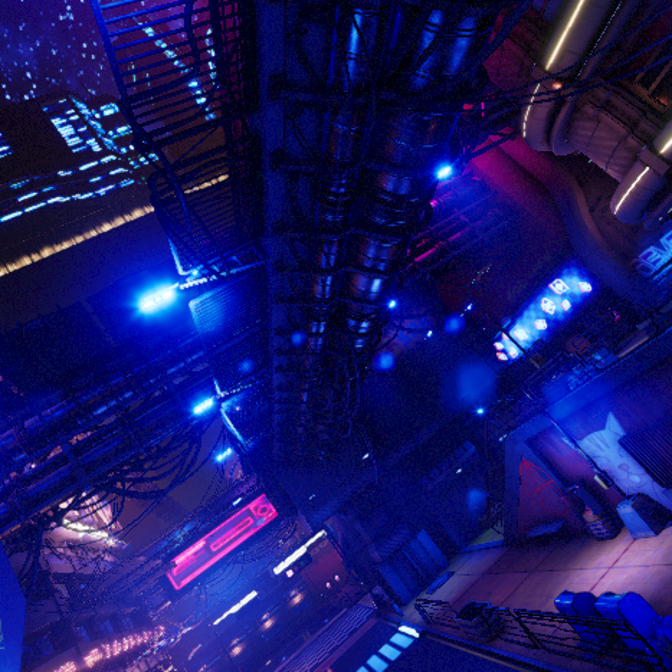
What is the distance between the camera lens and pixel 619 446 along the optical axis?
48.8 ft

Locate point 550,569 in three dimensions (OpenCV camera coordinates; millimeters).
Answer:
(8218, 8962, 17426)

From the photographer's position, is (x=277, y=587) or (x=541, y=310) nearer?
(x=541, y=310)

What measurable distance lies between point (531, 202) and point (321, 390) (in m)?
19.3

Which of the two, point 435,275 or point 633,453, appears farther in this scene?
point 435,275

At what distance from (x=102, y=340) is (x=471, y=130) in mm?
20053

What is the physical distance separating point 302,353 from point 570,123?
43.2ft

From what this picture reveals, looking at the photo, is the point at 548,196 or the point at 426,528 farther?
the point at 426,528

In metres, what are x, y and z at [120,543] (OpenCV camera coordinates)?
(-19.46, 18.73, 40.96)

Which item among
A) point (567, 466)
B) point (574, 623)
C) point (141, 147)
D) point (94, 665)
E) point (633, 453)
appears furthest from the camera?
point (94, 665)

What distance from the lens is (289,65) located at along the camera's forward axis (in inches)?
311

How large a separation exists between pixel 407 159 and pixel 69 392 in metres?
19.1

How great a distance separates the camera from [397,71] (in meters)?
8.11

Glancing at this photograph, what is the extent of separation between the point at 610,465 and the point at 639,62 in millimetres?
13032

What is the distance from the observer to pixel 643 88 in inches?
585

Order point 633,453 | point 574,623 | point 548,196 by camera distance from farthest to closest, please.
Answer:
1. point 548,196
2. point 633,453
3. point 574,623

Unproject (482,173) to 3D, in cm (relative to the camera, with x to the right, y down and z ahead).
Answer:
(973, -1073, 3086)

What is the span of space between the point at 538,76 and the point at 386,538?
2735 cm

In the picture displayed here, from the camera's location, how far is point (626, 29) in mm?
14465

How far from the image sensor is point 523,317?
33.3 meters

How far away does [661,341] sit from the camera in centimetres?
1162

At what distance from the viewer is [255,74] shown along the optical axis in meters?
7.88

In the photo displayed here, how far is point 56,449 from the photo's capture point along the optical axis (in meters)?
36.0
